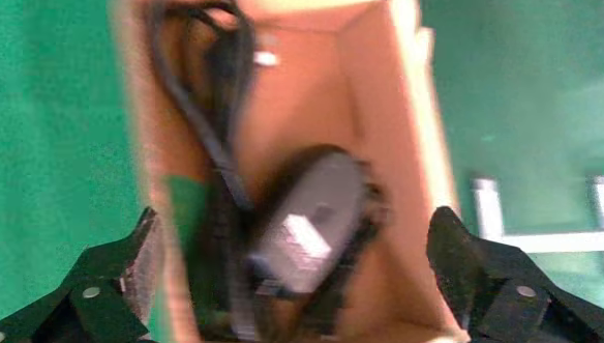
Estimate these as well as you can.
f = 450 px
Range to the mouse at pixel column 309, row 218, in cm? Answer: 27
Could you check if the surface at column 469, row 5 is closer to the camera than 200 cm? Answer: yes
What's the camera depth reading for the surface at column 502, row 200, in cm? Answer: 137
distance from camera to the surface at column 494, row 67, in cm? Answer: 150
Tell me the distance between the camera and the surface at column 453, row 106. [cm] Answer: 139
